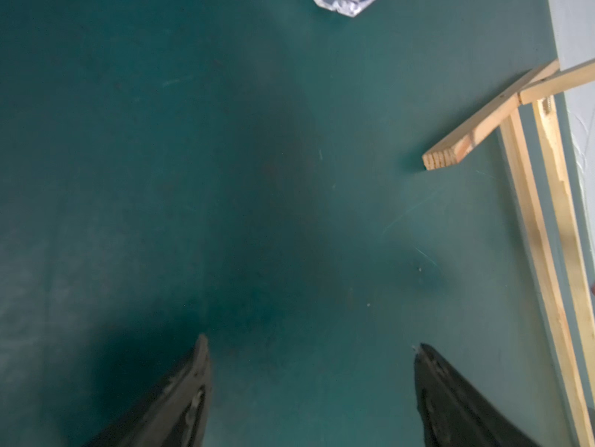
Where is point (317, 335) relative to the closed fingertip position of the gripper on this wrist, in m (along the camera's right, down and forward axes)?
(0.004, 0.008, 0.039)

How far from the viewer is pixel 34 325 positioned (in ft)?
0.285

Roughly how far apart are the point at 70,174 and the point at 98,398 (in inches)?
2.88

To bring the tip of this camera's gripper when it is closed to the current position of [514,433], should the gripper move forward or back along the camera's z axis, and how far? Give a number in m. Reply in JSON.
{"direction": "back", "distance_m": 0.040}

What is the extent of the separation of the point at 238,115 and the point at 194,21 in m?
0.039

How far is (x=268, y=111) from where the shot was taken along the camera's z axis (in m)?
0.123

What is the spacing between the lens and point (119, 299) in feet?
0.317

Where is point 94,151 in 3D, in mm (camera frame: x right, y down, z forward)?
(-72, -24, 94)

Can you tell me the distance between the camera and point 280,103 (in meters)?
0.126

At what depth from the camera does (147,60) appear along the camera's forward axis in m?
0.101

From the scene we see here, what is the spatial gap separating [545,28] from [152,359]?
0.532 metres

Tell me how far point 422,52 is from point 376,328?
0.188 metres

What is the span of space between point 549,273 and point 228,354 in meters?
0.336

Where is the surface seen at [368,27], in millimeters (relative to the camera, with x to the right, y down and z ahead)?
(46, -118, 155)

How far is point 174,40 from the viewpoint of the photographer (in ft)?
0.344

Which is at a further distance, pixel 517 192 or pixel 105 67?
pixel 517 192

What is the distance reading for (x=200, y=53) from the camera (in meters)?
0.109

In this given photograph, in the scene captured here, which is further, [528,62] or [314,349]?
[528,62]

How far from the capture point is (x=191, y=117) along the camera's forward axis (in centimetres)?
10.8

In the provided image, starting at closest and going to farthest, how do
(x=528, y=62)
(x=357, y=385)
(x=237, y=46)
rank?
(x=237, y=46) → (x=357, y=385) → (x=528, y=62)

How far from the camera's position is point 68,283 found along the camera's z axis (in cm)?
9.0

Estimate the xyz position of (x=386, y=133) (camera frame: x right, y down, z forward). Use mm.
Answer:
(59, -56, 160)

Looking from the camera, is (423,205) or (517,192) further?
(517,192)

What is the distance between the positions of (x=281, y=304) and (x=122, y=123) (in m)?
0.096

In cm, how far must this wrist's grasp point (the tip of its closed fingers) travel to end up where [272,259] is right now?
4.6

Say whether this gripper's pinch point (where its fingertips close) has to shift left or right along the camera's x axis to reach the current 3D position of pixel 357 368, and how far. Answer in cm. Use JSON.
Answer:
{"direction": "right", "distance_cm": 2.9}

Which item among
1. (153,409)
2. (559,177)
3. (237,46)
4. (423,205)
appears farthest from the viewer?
(559,177)
